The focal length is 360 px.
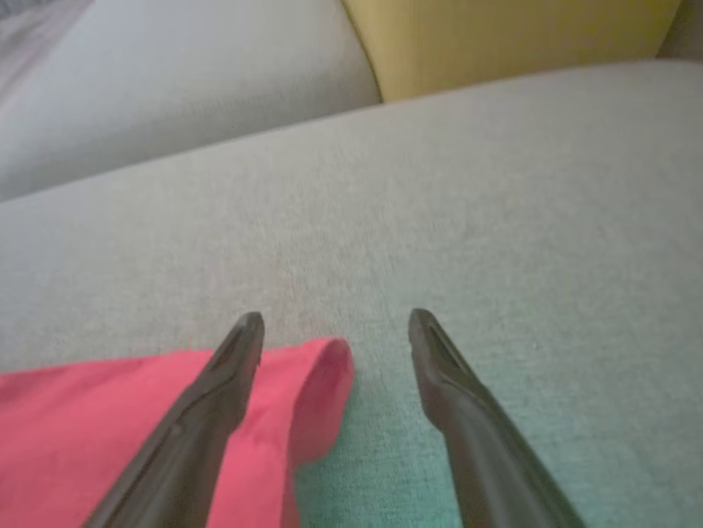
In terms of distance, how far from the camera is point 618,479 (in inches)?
4.80

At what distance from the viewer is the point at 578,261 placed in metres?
0.178

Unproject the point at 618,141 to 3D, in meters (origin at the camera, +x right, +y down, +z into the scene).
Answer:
(0.166, -0.076, 0.235)

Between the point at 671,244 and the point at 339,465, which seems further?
the point at 671,244

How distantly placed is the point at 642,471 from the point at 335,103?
0.451 metres

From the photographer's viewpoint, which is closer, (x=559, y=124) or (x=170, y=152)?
(x=559, y=124)

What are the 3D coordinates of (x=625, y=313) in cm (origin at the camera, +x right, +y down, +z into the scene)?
(11.9, 2.2, 15.9)

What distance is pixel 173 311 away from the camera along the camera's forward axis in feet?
0.604

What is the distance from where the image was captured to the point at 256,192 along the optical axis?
242 mm

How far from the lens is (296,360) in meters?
0.146

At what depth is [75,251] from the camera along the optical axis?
0.230 metres

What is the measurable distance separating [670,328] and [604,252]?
0.044 m

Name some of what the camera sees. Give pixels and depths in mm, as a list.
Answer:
- yellow cushion [505,37]: 372 mm

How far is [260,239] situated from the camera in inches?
8.29

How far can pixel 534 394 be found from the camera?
0.142 metres

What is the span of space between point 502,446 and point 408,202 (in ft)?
0.547

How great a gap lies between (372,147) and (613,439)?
0.698ft

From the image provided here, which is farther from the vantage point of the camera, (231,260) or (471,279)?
(231,260)
